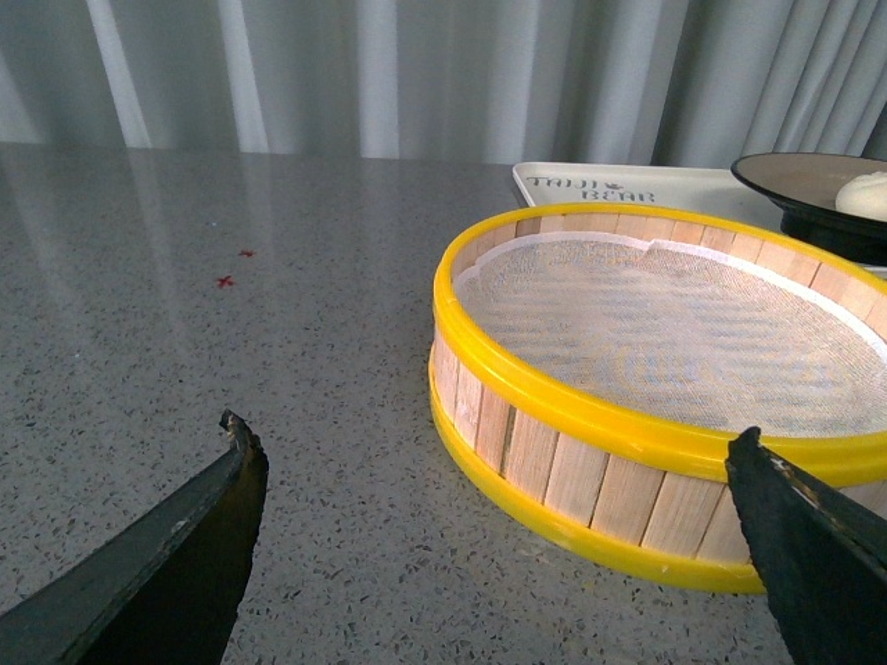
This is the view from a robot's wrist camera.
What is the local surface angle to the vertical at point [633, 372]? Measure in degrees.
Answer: 89°
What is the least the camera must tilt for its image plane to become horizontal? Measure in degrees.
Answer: 59°
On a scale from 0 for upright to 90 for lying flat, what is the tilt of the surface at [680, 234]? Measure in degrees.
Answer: 3°
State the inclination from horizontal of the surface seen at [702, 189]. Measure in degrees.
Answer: 4°
